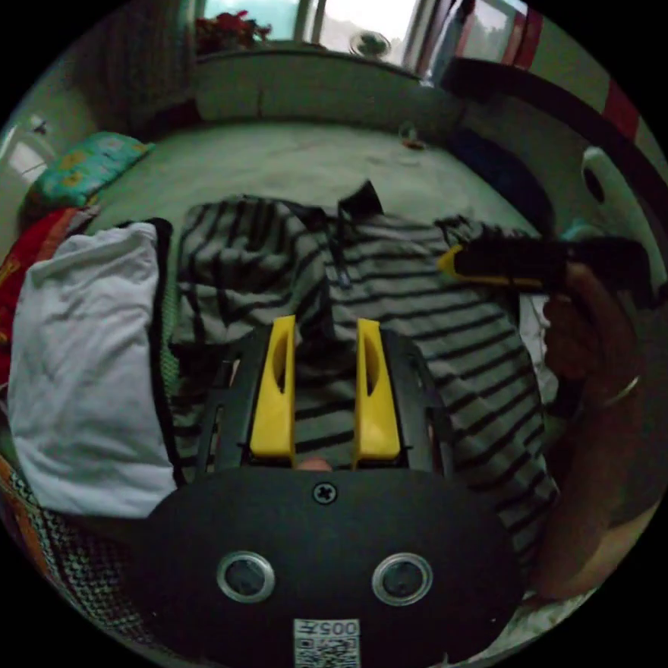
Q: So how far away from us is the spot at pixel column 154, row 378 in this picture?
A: 17.9 cm
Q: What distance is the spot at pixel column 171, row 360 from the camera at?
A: 20.8 cm
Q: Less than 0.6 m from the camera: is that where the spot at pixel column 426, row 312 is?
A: Yep
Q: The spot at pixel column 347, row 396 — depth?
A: 22.7 cm
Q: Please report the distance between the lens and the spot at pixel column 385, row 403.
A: 7.8 cm
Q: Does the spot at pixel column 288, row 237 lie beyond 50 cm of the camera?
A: Nope
